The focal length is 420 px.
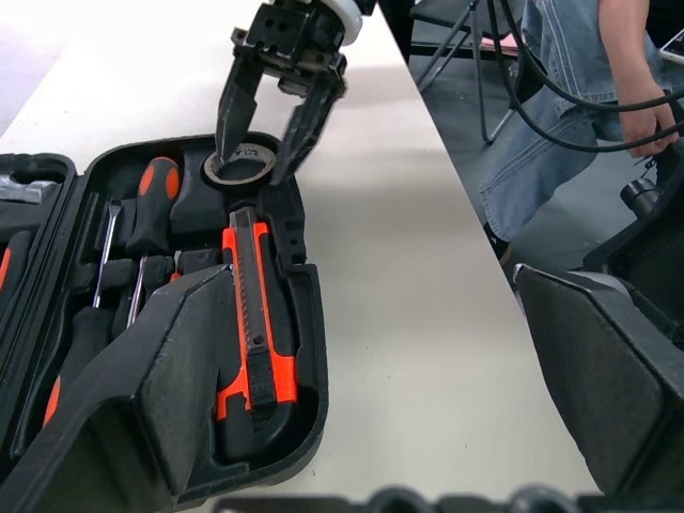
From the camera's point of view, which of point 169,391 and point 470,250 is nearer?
point 169,391

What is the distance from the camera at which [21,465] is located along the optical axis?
0.169 ft

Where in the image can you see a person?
(576, 111)

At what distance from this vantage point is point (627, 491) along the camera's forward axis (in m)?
0.065

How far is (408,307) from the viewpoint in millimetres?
254

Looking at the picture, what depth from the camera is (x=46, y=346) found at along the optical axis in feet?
0.678

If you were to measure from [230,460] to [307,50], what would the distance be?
0.765ft

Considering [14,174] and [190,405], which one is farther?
[14,174]

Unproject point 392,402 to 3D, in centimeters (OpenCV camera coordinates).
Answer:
(2.6, 7.3, 21.5)

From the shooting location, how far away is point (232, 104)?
0.281m

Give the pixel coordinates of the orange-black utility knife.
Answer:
(255,321)

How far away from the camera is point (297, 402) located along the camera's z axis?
0.634ft

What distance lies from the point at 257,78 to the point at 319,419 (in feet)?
0.743

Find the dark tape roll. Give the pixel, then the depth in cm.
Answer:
[243, 166], 30.1 cm

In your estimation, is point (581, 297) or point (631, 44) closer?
point (581, 297)

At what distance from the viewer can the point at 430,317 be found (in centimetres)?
24.8

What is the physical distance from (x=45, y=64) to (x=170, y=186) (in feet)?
1.015

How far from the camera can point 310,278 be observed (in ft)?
0.748

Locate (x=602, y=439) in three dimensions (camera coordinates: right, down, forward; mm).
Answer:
(44, 31, 71)
